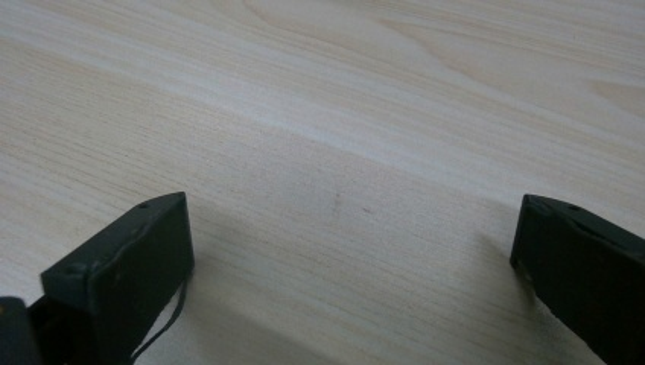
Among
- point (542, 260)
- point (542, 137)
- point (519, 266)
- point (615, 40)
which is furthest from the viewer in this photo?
point (615, 40)

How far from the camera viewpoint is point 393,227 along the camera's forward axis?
0.333ft

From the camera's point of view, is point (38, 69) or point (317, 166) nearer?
point (317, 166)

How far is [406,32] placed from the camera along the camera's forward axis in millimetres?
142

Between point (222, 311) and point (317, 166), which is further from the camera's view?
point (317, 166)

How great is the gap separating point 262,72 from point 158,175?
0.056 m

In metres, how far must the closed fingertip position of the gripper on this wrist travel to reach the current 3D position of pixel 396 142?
0.027

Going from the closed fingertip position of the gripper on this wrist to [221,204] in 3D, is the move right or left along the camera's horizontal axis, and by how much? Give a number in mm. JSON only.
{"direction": "left", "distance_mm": 41}

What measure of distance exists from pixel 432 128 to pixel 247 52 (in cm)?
8.1

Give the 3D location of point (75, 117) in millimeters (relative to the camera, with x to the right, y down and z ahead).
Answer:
(-92, -24, 122)

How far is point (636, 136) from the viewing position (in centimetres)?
11.7

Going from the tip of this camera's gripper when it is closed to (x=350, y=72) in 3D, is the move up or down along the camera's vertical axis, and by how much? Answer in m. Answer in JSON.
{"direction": "up", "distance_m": 0.050}

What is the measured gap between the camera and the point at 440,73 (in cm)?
13.1

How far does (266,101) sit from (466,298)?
9.4 cm

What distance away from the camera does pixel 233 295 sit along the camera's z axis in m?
0.093

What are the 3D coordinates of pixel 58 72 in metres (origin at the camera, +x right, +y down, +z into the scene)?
(-0.107, -0.045, 0.133)

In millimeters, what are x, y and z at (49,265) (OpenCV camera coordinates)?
(-81, 25, 97)

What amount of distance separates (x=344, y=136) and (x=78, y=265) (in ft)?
0.280

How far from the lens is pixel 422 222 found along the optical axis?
0.102 metres

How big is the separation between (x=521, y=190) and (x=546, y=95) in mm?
46

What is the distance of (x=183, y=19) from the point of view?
14.7cm

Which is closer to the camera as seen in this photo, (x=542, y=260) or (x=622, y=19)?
(x=542, y=260)

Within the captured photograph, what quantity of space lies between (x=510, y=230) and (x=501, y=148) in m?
0.030

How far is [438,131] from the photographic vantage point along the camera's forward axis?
0.118 meters

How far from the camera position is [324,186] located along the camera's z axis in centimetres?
10.8

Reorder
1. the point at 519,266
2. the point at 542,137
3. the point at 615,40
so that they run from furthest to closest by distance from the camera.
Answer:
the point at 615,40
the point at 542,137
the point at 519,266

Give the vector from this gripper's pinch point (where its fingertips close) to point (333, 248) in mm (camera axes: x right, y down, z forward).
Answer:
(-5, 13, -14)
